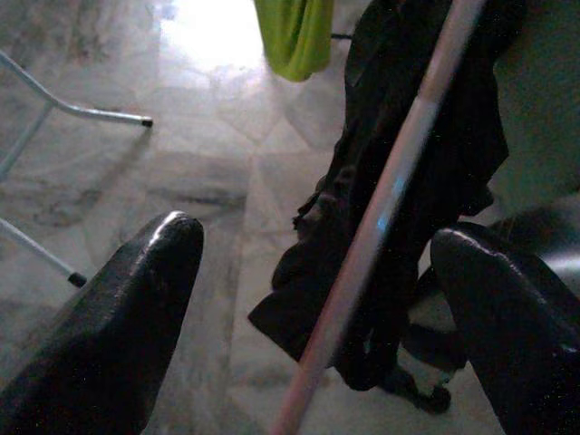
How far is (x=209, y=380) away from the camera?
708mm

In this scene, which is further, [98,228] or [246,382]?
[98,228]

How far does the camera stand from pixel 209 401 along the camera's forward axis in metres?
0.690

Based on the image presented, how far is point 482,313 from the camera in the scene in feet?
0.255

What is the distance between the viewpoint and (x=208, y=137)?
3.419ft

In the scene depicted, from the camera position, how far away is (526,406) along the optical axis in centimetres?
6.8

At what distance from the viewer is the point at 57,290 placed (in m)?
0.788

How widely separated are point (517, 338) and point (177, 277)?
69mm

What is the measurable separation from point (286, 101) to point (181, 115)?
1.057 feet

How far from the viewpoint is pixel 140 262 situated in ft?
0.228

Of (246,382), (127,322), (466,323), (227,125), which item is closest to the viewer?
(127,322)

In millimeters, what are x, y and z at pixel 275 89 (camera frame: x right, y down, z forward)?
(-60, -408, 1172)

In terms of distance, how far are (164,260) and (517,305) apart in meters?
0.069

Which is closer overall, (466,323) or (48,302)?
(466,323)

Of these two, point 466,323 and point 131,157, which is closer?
point 466,323

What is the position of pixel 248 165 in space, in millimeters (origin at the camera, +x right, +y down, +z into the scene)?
(-122, -140, 996)

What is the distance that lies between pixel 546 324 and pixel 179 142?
105.2 cm

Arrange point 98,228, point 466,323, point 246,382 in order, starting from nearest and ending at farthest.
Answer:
point 466,323
point 246,382
point 98,228

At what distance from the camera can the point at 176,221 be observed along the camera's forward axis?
0.088m

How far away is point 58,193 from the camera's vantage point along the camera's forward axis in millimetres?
913

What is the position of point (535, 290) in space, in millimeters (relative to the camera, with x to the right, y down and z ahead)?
(44, 13, 67)

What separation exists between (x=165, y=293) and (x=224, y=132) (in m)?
1.029

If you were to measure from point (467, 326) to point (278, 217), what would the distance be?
0.834 m
